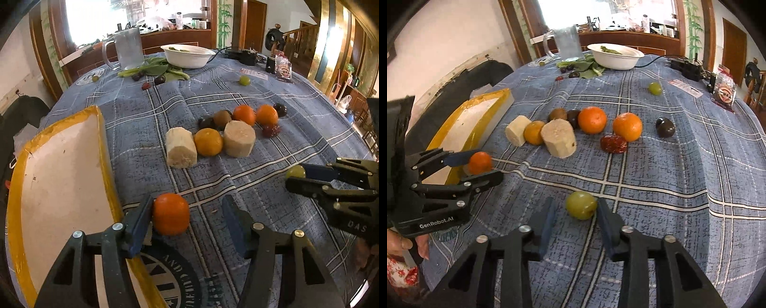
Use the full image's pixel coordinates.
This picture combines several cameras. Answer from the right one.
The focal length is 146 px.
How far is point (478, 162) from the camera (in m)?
0.146
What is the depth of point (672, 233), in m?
0.091
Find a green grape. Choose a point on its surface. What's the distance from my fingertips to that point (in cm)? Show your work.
Where the fingertips would meet: at (575, 203), depth ≈ 12.9 cm
Green grape: at (581, 205), depth ≈ 10.6 cm
Forward = object depth - fingertip depth = 10.6 - 12.9 = -2.3 cm
Right of the fingertips ≈ 0.4 cm
Down from the fingertips ≈ -0.5 cm
Total distance = sqrt(forward^2 + right^2 + down^2) = sqrt((-2.3)^2 + 0.4^2 + (-0.5)^2) = 2.4 cm
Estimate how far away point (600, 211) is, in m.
0.093
